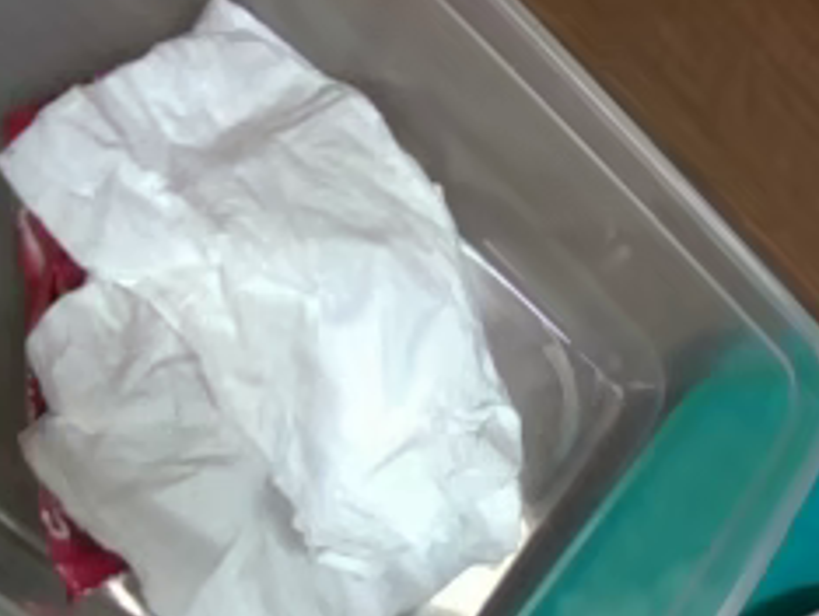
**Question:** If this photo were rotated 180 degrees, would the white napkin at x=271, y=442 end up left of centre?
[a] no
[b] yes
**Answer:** a

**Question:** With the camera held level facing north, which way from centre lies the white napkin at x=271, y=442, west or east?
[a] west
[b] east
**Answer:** a

